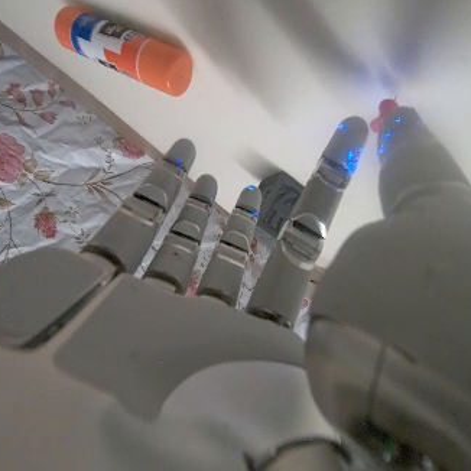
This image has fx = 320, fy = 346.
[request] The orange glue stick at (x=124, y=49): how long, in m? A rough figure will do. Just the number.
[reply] 0.10
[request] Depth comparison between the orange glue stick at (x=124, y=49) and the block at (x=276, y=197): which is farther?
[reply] block
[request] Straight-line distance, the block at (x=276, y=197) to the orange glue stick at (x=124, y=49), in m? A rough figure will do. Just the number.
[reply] 0.16
